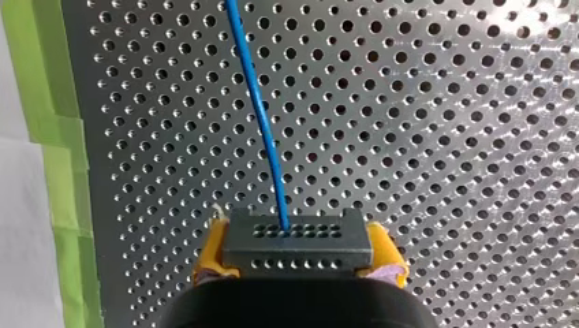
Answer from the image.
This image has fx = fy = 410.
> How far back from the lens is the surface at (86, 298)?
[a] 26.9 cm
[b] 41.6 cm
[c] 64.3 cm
[b]
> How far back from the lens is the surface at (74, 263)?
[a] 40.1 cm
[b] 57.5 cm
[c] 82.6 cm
[a]
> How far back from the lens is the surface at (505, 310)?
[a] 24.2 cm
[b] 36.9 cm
[b]
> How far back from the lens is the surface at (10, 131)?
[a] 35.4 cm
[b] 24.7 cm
[a]
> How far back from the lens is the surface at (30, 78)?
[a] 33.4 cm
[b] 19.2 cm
[a]
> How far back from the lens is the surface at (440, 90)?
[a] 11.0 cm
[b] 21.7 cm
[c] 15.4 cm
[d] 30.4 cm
[d]
